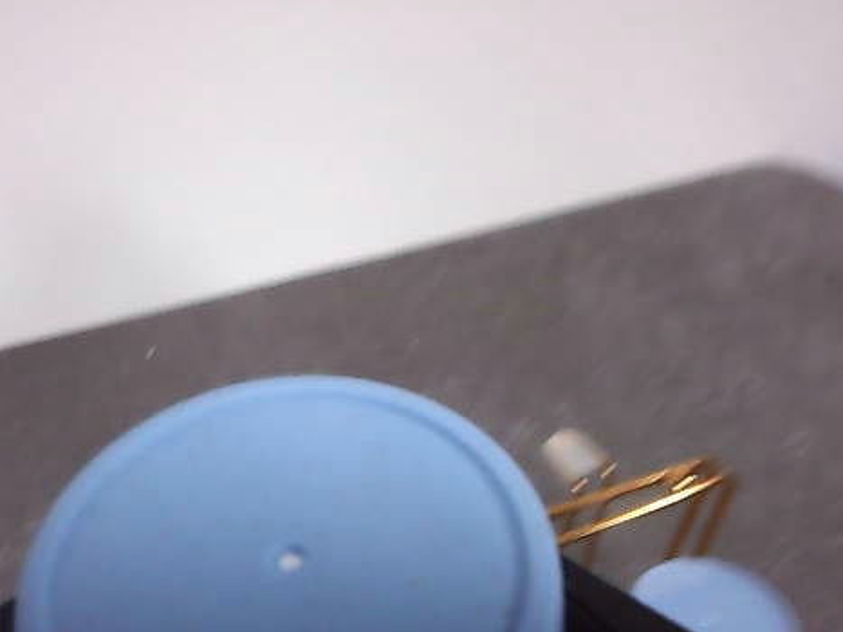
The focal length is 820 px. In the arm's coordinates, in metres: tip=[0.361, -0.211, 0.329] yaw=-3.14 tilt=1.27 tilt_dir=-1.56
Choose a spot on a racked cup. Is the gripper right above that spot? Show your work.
Racked cup: pixel (719, 613)
Where the gripper would land: (316, 569)
Gap right in the image ≈ 0.151 m
Gap up in the image ≈ 0.111 m (measured parallel to the ground, though from here the point appears below the landing spot)
Image right, in the arm's axes = (cos(yaw), sin(yaw)) = (cos(-3.14), sin(-3.14)) = (-1.000, -0.002)
Image up, in the arm's axes = (-sin(yaw), cos(yaw)) = (0.002, -1.000)
Move = gap right × image right + gap up × image up = 0.151 × (-1.000, -0.002) + 0.111 × (0.002, -1.000) = (-0.151, -0.111) m
Target = tip + move = (0.361, -0.211) + (-0.151, -0.111) = (0.210, -0.322) m
Length of the move = √((-0.151)² + (-0.111)²) = 0.187 m
Lined up (within 0.02 m)? 0.187 ≥ 0.02, so no
